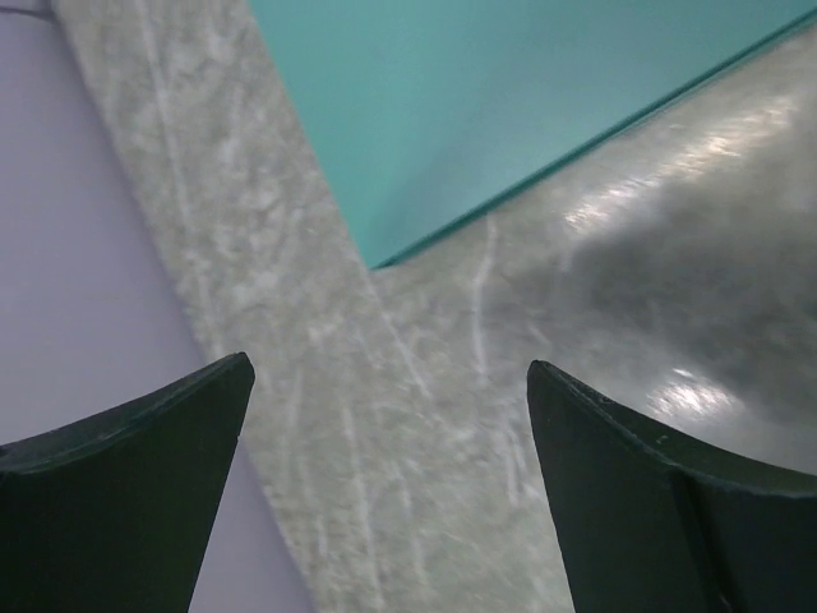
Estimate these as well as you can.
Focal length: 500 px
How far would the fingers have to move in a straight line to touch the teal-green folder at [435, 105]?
Approximately 9.1cm.
